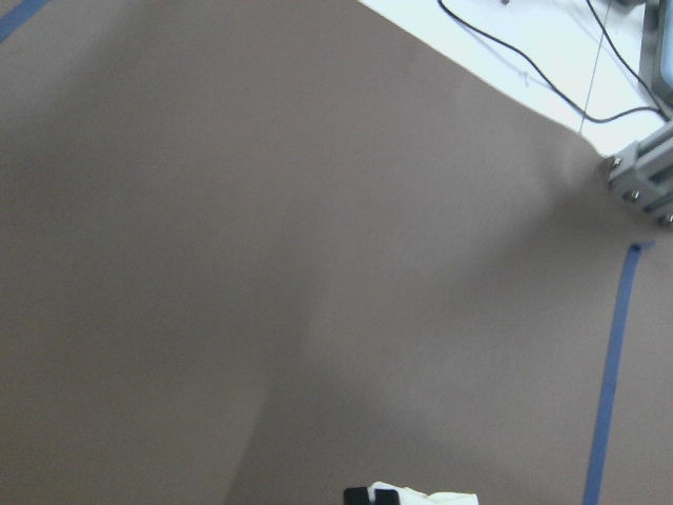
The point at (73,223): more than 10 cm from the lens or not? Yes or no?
yes
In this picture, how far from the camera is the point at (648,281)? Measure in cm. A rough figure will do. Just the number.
34
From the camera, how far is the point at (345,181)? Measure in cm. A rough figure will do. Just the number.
29
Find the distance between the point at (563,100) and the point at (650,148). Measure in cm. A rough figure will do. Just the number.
24
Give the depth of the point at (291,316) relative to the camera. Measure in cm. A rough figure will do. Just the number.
25
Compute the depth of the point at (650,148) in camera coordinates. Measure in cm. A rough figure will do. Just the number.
33
